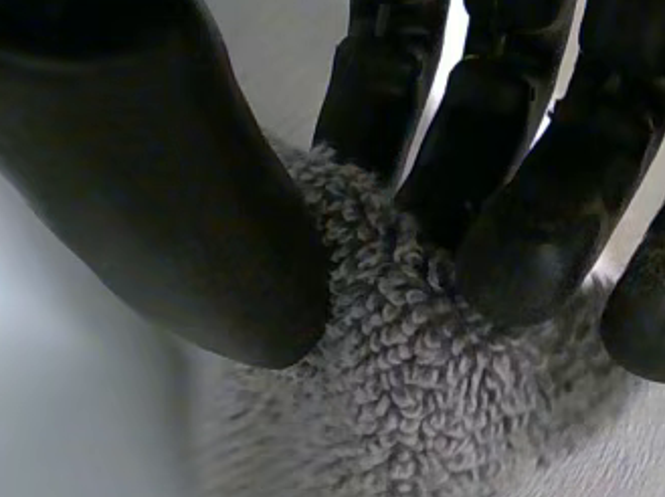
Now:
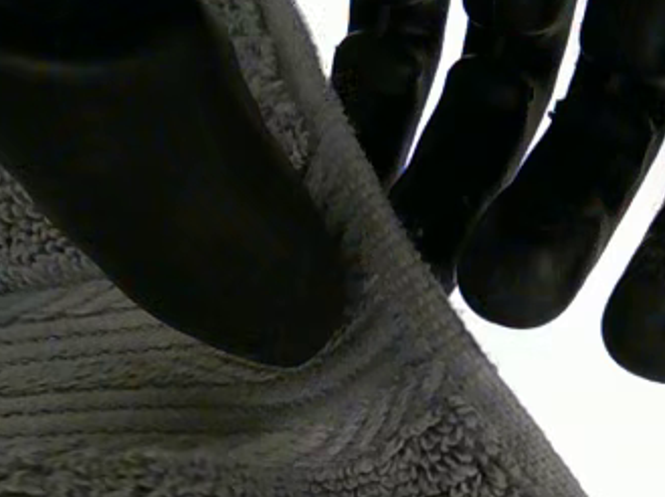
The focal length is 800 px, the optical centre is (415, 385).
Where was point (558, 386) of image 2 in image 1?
out of view
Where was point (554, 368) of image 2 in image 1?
out of view
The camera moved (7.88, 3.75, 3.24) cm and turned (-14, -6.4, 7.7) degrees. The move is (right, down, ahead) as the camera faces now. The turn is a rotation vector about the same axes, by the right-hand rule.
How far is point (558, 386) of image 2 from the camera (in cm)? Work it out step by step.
Match in image 1: out of view, so can't triangulate
Estimated depth ≈ 39.9 cm
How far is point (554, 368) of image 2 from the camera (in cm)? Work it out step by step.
Match in image 1: out of view, so can't triangulate
Estimated depth ≈ 40.2 cm
